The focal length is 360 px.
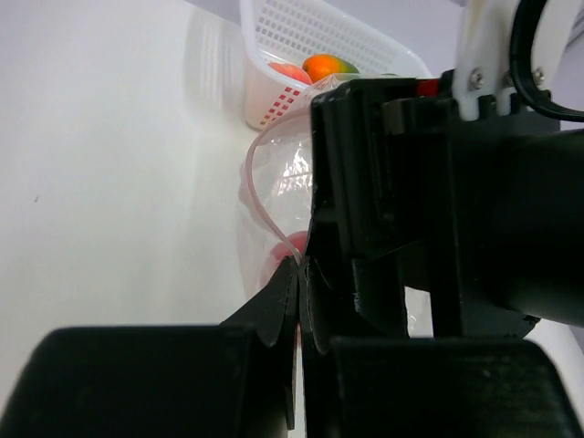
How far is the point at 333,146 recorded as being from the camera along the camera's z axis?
10.1 cm

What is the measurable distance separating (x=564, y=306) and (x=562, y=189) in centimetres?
3.0

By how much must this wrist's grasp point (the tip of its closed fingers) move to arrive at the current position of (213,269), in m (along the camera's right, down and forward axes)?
(-0.077, 0.026, 0.175)

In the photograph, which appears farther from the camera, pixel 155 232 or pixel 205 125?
pixel 205 125

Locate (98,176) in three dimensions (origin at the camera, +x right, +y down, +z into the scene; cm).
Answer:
(-17.9, -3.9, 31.9)

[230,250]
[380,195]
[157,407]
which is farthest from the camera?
[230,250]

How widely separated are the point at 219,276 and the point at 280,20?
17.05 inches

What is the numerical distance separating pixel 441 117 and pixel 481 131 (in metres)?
0.01

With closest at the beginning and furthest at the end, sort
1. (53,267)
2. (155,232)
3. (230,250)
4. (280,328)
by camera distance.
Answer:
(280,328) → (53,267) → (155,232) → (230,250)

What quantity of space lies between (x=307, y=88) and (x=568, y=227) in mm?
334

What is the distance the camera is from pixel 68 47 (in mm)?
387

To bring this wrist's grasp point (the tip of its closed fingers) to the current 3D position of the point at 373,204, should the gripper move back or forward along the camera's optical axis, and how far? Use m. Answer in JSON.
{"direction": "back", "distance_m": 0.051}

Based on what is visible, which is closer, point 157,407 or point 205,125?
point 157,407

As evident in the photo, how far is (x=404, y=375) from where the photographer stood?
0.103 ft

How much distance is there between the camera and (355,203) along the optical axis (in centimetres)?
9.7

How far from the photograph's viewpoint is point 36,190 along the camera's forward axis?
0.28 m

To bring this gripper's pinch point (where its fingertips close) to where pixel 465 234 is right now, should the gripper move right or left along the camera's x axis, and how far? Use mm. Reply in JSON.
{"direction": "right", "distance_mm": 45}

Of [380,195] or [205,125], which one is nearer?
[380,195]

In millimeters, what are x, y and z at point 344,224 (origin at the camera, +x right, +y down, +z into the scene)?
(14, 2, 103)

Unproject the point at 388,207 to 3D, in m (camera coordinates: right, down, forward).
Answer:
(0.026, -0.003, 0.100)

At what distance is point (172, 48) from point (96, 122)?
185 mm

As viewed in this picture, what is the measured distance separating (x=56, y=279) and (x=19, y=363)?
0.06m

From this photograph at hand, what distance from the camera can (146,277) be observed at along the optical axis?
0.29m

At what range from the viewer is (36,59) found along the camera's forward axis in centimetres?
35.7

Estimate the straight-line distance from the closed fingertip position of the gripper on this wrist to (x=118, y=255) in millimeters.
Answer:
202

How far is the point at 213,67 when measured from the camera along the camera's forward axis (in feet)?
1.64

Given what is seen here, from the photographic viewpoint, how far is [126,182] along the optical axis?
1.083ft
